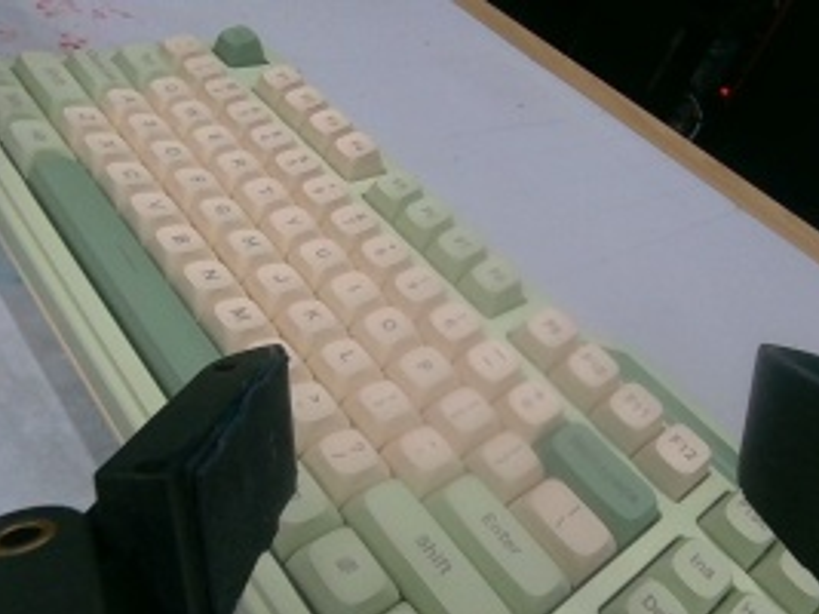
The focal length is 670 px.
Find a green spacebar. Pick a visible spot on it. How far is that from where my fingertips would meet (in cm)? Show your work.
Where the fingertips would meet: pixel (517, 407), depth: about 11.2 cm
Green spacebar: pixel (170, 342), depth: about 18.3 cm
Forward = object depth - fingertip depth = 18.3 - 11.2 = 7.1 cm
Right of the fingertips: about -9.0 cm
Down from the fingertips: about -1.4 cm
Straight-line distance = sqrt(forward^2 + right^2 + down^2) = sqrt(7.1^2 + (-9.0)^2 + (-1.4)^2) = 11.5 cm
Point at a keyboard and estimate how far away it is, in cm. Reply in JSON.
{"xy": [526, 578], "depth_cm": 16.3}
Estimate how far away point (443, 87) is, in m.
0.425
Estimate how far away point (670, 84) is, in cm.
173.1
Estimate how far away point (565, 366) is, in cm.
21.3
